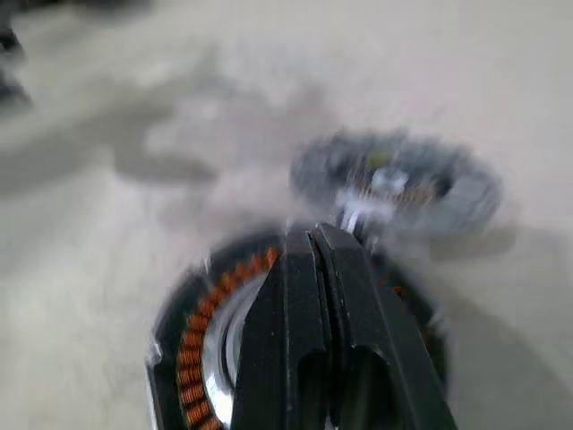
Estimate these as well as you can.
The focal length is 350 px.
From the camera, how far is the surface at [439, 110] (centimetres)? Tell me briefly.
Approximately 21.1 centimeters.
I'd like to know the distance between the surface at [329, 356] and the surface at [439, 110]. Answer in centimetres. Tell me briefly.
approx 19.5 centimeters
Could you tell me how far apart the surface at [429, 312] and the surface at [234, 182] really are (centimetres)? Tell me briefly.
Approximately 13.1 centimeters.
